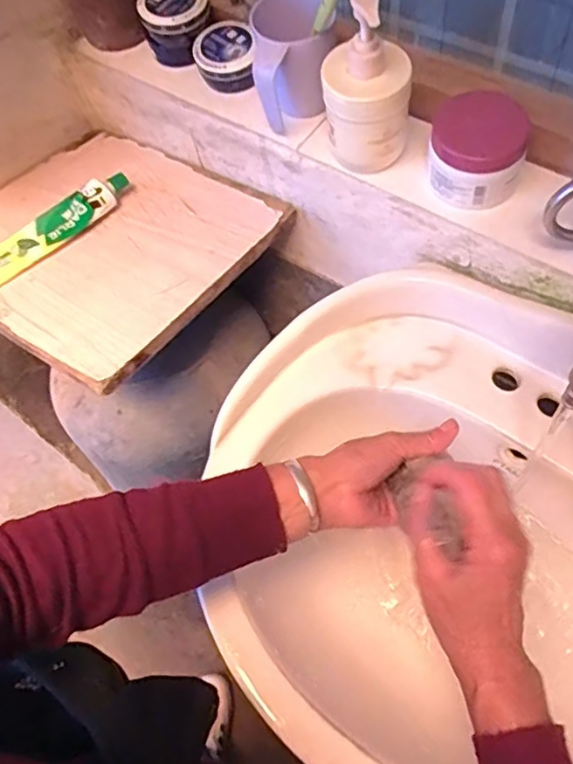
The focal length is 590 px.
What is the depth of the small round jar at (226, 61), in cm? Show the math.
Opposite edges: (223, 20), (224, 93)
Real span ≈ 7.8 cm
Span in the image = √((224 - 223)² + (93 - 20)²) = 73 px
Depth = focal length · real span / span in the image = 590 · 7.8 / 73 = 63.0 cm
